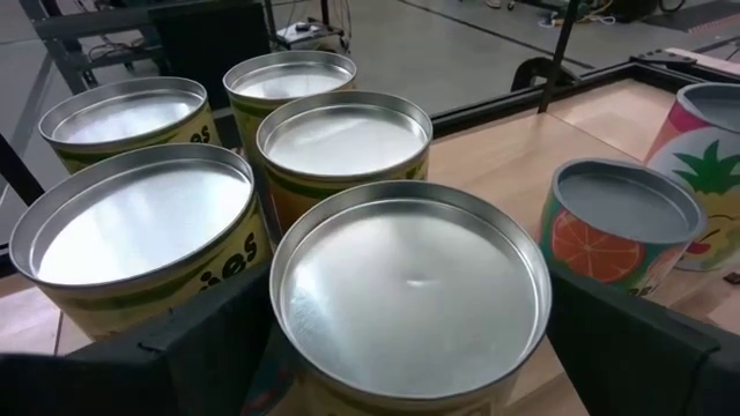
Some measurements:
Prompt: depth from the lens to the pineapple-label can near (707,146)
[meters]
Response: The camera is 0.18 meters from the pineapple-label can near (707,146).

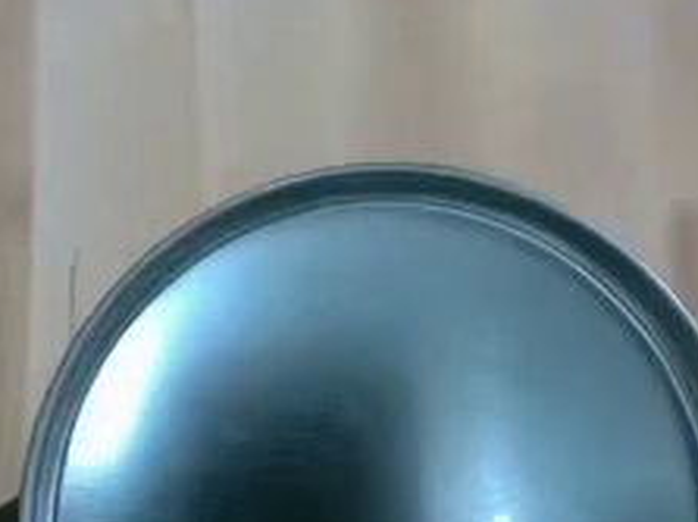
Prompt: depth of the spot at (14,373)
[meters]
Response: The camera is 0.27 meters from the spot at (14,373).

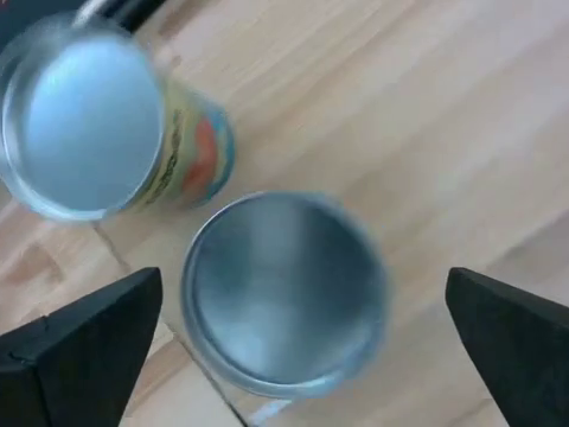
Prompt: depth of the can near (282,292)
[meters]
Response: The camera is 0.13 meters from the can near (282,292).

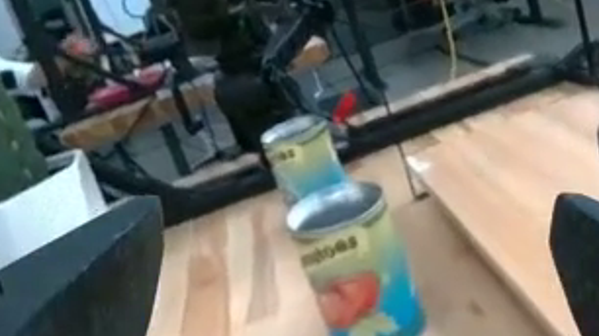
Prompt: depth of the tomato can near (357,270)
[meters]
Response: The camera is 0.38 meters from the tomato can near (357,270).

